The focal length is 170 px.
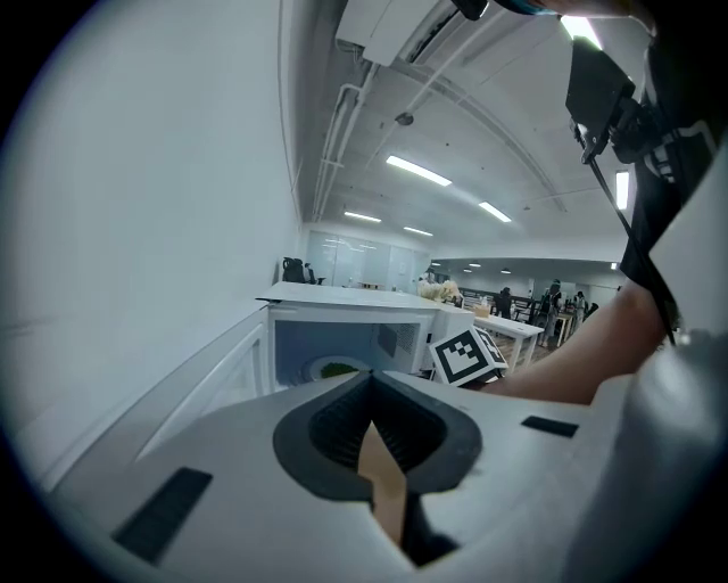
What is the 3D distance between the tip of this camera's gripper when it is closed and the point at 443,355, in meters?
0.133

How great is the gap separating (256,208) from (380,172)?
142.12 inches

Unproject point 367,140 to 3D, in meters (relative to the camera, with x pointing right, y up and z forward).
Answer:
(0.029, 2.769, 2.610)

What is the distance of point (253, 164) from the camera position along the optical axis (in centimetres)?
72.5

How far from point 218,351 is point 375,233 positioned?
5459 mm

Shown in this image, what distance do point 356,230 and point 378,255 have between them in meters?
1.024

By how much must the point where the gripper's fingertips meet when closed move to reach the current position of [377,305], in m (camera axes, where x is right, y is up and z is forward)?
(0.011, 0.024, 0.193)

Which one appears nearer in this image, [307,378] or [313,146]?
[307,378]

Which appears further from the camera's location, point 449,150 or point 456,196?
point 456,196

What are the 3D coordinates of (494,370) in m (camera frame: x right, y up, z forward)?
(0.151, -0.096, 0.164)

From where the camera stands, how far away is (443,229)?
5376 millimetres

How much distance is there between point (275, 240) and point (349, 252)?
341.9cm

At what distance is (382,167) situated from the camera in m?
3.420

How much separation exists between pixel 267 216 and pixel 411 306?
1485 mm

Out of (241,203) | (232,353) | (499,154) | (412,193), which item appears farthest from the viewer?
(412,193)

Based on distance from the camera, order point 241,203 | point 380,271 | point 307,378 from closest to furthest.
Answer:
point 307,378 → point 241,203 → point 380,271

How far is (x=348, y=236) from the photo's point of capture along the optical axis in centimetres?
506.5

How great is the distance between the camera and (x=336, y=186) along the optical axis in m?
4.465

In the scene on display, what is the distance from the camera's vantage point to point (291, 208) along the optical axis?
2.411 metres

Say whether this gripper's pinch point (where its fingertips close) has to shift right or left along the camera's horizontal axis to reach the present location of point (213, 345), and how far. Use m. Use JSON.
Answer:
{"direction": "left", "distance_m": 0.115}

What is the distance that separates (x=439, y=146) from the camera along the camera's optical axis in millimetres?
2435

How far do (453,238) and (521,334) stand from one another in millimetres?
4886

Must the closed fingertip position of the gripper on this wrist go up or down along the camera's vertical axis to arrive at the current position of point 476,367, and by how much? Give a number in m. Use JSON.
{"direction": "down", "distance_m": 0.036}

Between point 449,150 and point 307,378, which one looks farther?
point 449,150

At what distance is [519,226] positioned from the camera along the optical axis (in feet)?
12.964

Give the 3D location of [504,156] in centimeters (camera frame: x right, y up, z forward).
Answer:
(246.3, 237.2, 209.7)

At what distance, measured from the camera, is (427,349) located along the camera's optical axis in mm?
360
